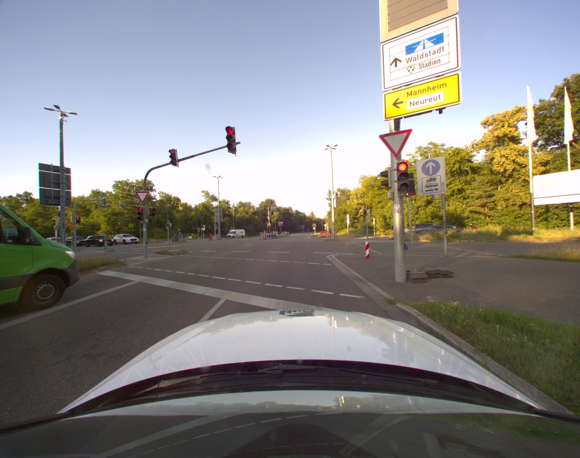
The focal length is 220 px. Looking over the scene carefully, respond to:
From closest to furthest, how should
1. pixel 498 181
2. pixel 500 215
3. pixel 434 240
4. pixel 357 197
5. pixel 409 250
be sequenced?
1. pixel 409 250
2. pixel 434 240
3. pixel 500 215
4. pixel 498 181
5. pixel 357 197

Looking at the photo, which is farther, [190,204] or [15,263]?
[190,204]

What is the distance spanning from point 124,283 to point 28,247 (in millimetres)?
2628

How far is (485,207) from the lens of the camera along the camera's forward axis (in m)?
36.2

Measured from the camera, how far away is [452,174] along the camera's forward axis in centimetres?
4309

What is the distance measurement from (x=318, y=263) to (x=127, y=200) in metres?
81.9

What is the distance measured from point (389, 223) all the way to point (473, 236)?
2783 cm

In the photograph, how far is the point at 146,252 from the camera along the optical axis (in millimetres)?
17753

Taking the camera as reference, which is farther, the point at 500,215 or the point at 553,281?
the point at 500,215

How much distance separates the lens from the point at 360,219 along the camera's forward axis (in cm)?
6165

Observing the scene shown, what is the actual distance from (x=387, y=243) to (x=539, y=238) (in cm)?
926

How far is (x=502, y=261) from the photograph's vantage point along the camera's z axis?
26.1 ft

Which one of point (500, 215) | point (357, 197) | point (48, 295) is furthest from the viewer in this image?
point (357, 197)

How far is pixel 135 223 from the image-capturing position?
212ft

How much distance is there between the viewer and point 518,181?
3243 centimetres

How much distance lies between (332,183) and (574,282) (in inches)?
1193

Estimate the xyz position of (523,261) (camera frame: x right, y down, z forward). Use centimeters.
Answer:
(814, 119, 769)

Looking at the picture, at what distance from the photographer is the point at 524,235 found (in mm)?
14875

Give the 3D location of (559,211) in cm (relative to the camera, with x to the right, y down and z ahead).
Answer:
(3498, -212, 2864)

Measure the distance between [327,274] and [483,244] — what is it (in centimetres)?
1286

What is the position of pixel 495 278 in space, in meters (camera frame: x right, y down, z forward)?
(5.21, 1.30, 5.60)

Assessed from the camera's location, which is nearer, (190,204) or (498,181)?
(498,181)

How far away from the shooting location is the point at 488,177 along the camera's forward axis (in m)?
42.5
